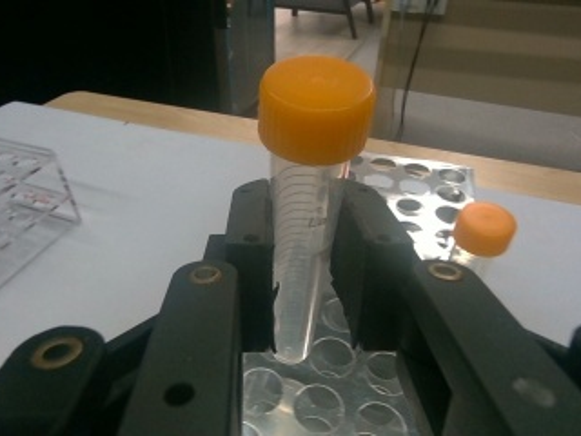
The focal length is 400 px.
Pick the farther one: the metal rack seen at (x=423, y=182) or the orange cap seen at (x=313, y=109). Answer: That would be the metal rack.
